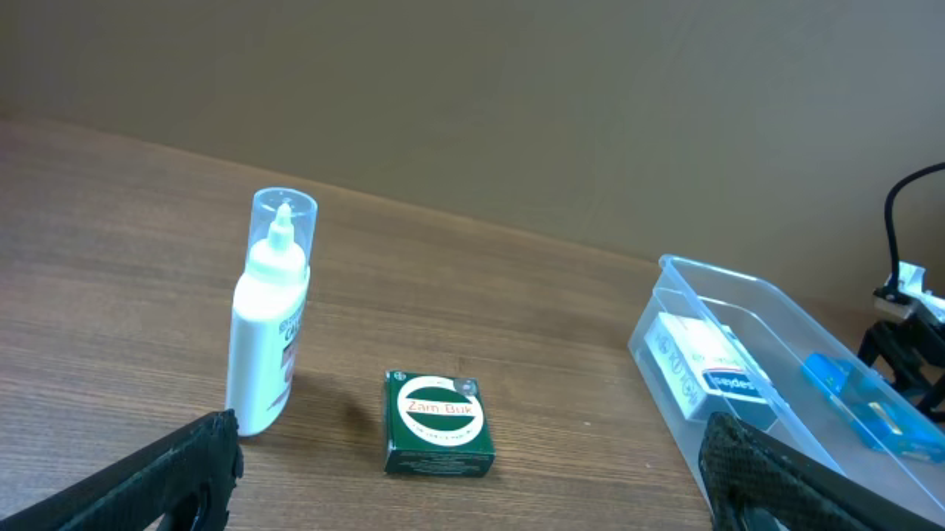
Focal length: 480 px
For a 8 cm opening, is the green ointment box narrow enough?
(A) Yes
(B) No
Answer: A
